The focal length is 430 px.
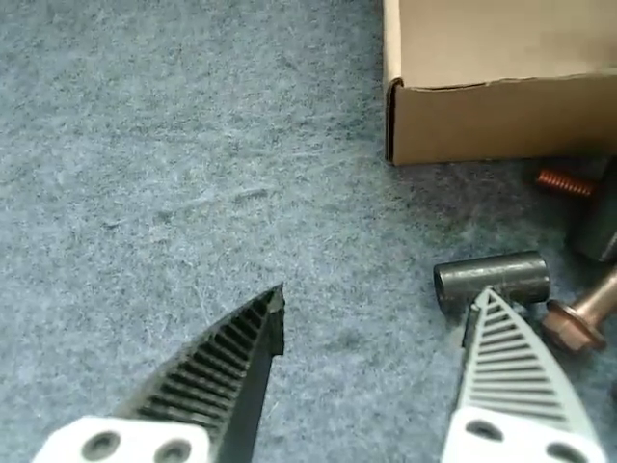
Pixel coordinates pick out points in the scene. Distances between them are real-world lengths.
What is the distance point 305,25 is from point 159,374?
7.44 inches

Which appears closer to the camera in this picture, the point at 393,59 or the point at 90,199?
the point at 393,59

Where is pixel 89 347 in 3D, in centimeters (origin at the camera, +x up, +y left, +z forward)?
(-4.7, 8.9, 17.7)

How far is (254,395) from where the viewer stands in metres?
0.10

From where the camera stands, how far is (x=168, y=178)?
0.659ft

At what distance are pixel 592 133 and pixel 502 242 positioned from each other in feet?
0.16

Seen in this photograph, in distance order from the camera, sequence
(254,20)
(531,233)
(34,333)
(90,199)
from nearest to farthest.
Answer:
(531,233)
(34,333)
(90,199)
(254,20)

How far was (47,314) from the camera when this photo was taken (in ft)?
0.61

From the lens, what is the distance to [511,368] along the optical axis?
0.09 m

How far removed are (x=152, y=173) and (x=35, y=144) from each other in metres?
0.07

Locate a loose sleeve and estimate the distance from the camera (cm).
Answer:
[492, 280], 14.3 cm

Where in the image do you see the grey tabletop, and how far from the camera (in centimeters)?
(193, 145), 20.6 centimeters

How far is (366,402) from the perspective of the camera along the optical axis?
15.1 centimetres

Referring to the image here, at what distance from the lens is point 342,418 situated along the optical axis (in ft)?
0.49

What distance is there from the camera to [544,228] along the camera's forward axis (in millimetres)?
162

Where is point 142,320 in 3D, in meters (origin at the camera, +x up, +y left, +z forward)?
(-0.036, 0.067, 0.177)

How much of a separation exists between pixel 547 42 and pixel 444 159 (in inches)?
2.93

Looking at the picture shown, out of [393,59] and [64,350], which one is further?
[64,350]

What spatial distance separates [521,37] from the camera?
0.631 feet
